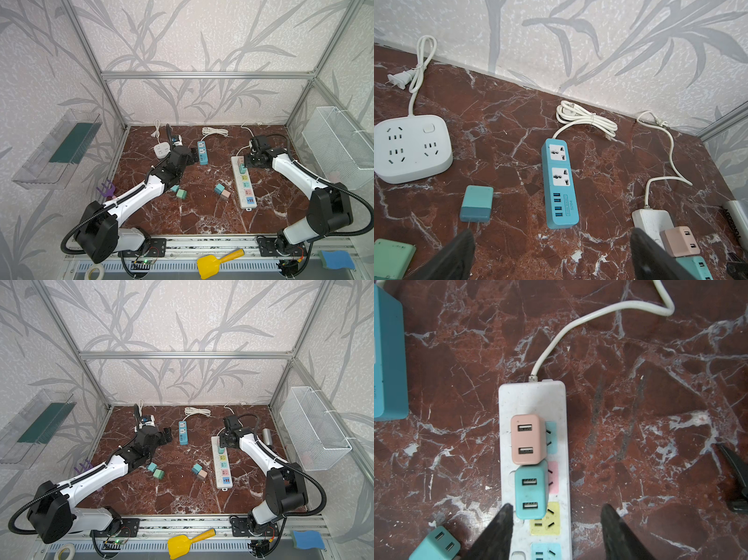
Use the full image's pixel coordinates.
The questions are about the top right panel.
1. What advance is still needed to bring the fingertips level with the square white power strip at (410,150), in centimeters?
16.9 centimeters
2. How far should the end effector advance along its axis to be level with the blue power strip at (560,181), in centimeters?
19.2 centimeters
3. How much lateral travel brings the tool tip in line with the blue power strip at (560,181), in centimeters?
right 1.8 centimeters
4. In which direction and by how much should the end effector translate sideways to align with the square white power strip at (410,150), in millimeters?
left 212 millimeters
